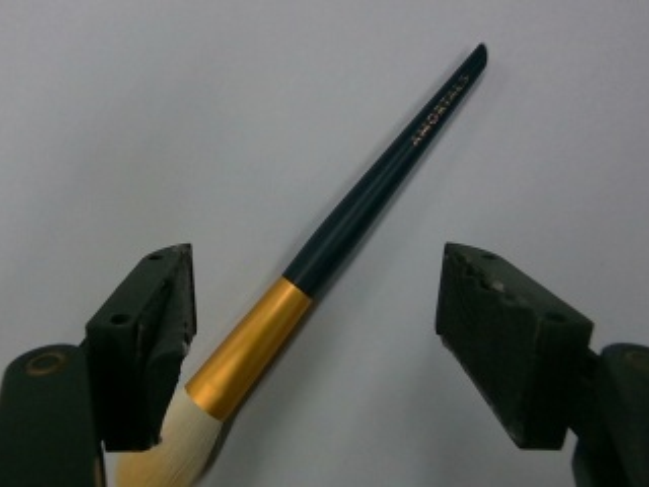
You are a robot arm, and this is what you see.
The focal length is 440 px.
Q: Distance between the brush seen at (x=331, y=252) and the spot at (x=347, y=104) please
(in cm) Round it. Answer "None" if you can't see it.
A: 6 centimeters
